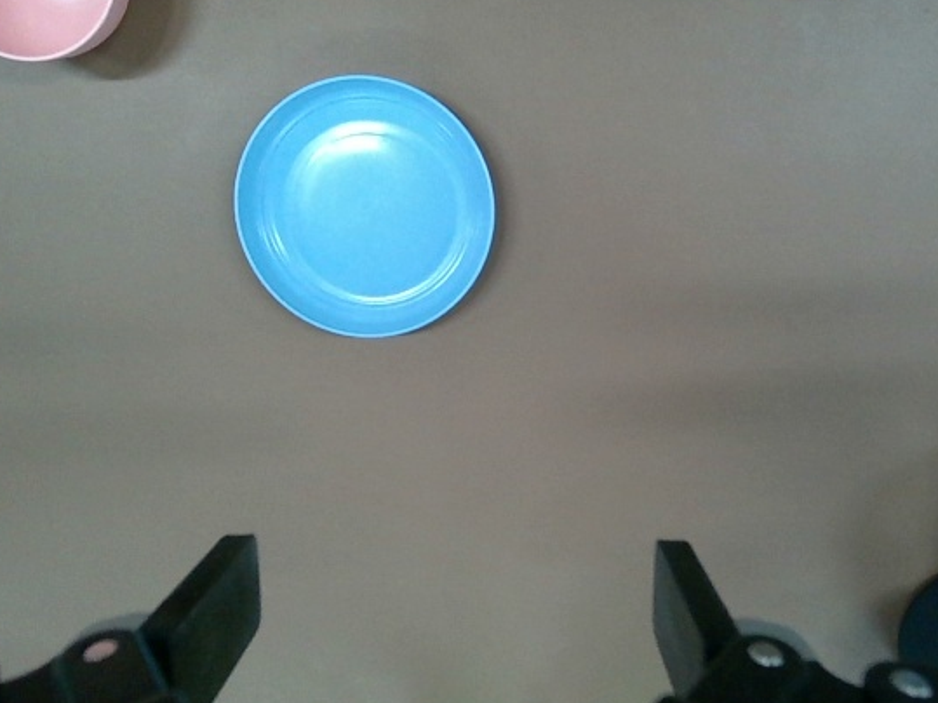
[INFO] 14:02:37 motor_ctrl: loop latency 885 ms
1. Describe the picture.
A robot gripper's two black fingers are open above a plain surface with a round blue plate, part of a pink dish at the top left, and part of a dark object at the right edge.
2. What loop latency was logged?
The logged loop latency was 885 ms.
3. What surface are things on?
A plain greyish-brown surface
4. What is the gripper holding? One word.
Nothing
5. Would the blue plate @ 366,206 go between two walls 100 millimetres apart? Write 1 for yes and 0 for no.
0
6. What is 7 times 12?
7 times 12 is 84.
